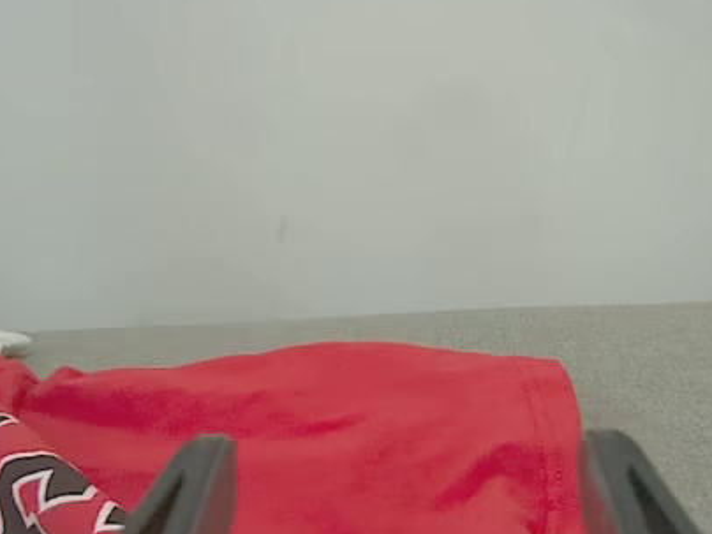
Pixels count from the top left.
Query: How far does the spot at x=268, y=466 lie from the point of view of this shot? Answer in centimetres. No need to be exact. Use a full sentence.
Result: From where the picture was taken, the spot at x=268, y=466 is about 30 cm away.
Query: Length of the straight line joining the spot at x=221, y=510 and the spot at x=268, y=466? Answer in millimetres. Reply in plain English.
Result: Straight-line distance, the spot at x=221, y=510 to the spot at x=268, y=466: 210 mm.
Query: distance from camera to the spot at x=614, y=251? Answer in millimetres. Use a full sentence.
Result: The z-distance from the camera to the spot at x=614, y=251 is 623 mm.
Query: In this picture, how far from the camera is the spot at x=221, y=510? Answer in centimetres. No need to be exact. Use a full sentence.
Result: Looking through the camera, the spot at x=221, y=510 is about 10 cm away.
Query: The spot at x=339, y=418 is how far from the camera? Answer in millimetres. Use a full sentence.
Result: The range from the camera to the spot at x=339, y=418 is 318 mm.
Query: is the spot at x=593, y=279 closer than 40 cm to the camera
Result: no
